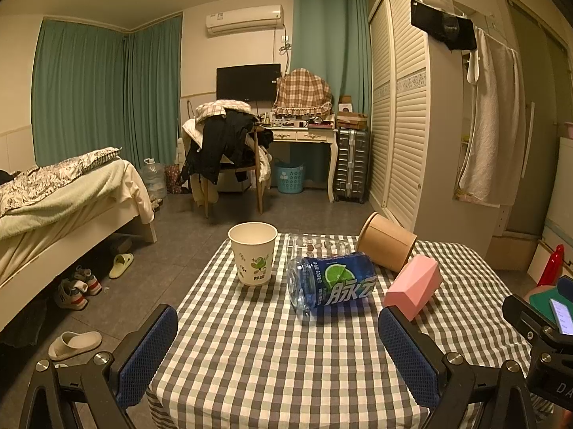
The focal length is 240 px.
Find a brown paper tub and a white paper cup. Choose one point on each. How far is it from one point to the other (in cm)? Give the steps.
Brown paper tub: pixel (386, 246), depth ~ 36.1 cm
White paper cup: pixel (253, 253), depth ~ 32.9 cm
Gap across the image ~ 20.5 cm
Depth gap = 36.1 - 32.9 = 3.2 cm
Distance = sqrt(gap across the image**2 + depth gap**2) = sqrt(20.5**2 + 3.2**2) = 20.7 cm
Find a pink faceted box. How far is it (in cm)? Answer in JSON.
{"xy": [413, 287], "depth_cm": 26.8}
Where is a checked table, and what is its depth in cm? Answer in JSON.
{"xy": [287, 362], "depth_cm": 23.8}
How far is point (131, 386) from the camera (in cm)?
6.0
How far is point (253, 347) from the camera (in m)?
0.258
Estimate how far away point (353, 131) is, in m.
1.966
